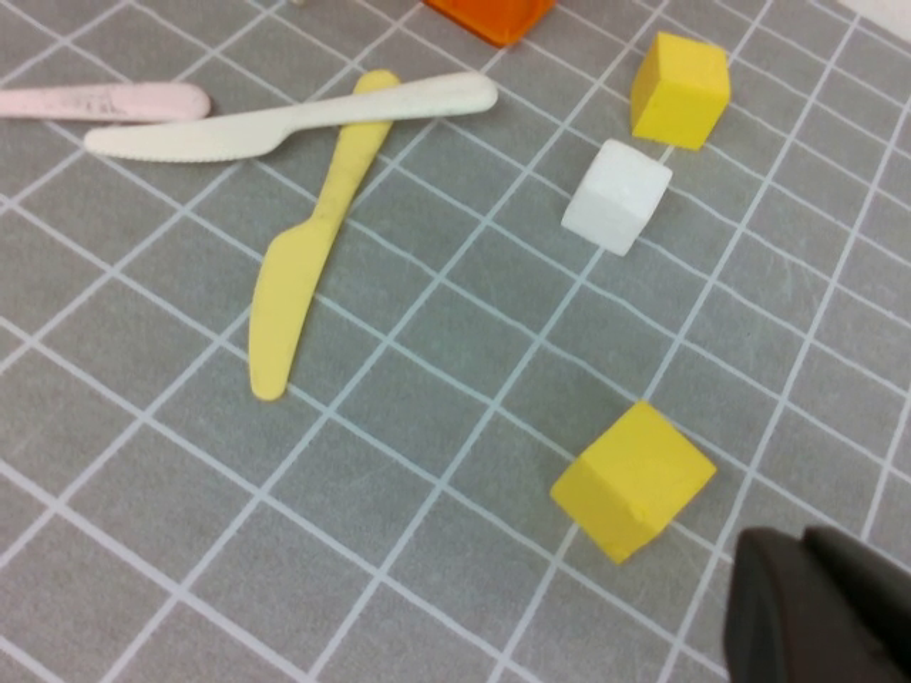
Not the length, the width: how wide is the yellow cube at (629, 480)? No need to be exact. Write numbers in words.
Five centimetres

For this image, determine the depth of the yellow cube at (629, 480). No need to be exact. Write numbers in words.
Twenty-eight centimetres

